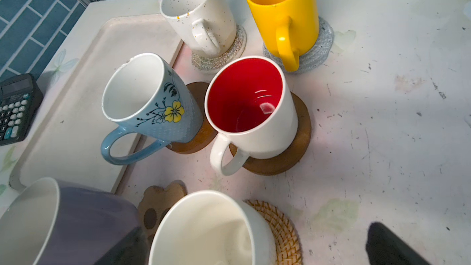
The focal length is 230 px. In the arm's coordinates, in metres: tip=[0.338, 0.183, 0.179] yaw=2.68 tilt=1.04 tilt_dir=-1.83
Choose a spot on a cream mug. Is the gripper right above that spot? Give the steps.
Cream mug: at (209, 11)
Going straight down, the gripper lands at: (306, 245)
Gap right in the image ≈ -0.084 m
Gap up in the image ≈ 0.257 m
Image right, in the arm's axes = (cos(yaw), sin(yaw)) = (cos(2.68), sin(2.68)) = (-0.895, 0.445)
Image up, in the arm's axes = (-sin(yaw), cos(yaw)) = (-0.445, -0.895)
Move = gap right × image right + gap up × image up = -0.084 × (-0.895, 0.445) + 0.257 × (-0.445, -0.895) = (-0.039, -0.267) m
Target = tip + move = (0.338, 0.183) + (-0.039, -0.267) = (0.299, -0.084) m
Length of the move = √((-0.039)² + (-0.267)²) = 0.270 m
Lined up (within 0.02 m)? 0.270 ≥ 0.02, so no
